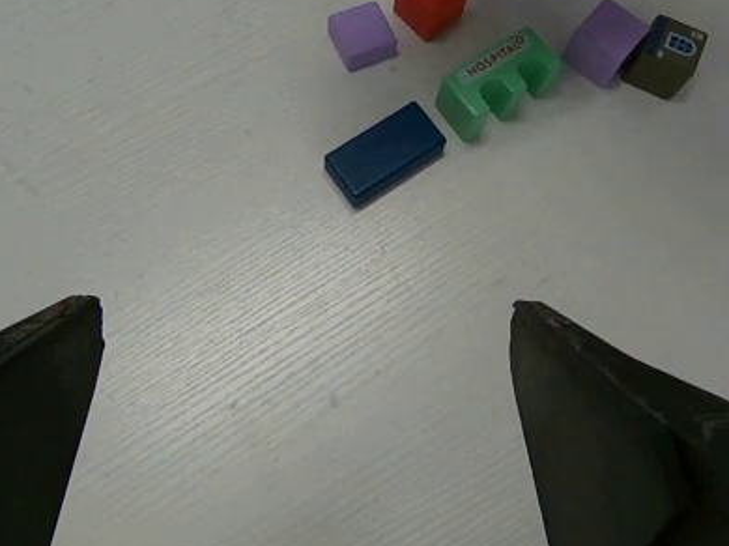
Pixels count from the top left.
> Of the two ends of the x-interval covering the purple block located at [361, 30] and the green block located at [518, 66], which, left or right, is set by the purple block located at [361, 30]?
left
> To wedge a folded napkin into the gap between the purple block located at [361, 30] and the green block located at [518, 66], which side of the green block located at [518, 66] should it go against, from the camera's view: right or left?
left
